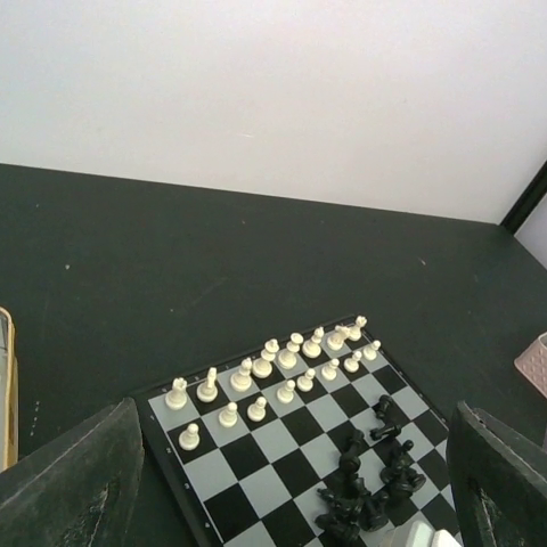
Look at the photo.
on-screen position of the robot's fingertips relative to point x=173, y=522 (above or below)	Above.
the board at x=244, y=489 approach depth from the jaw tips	16.7 centimetres.
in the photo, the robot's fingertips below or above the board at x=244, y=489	Above.
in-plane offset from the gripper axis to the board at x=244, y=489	Left: 4.1 centimetres and down: 22.6 centimetres.
